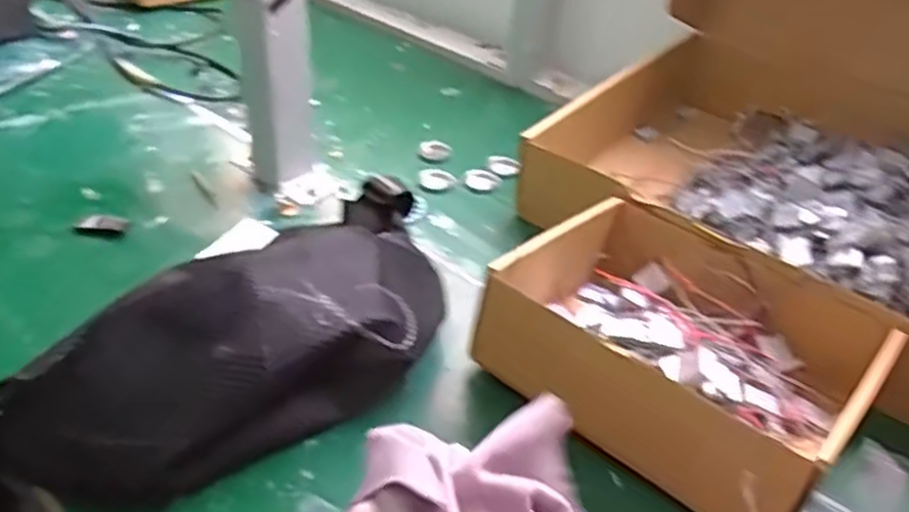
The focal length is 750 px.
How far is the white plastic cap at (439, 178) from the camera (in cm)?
69.0
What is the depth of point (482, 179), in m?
0.69
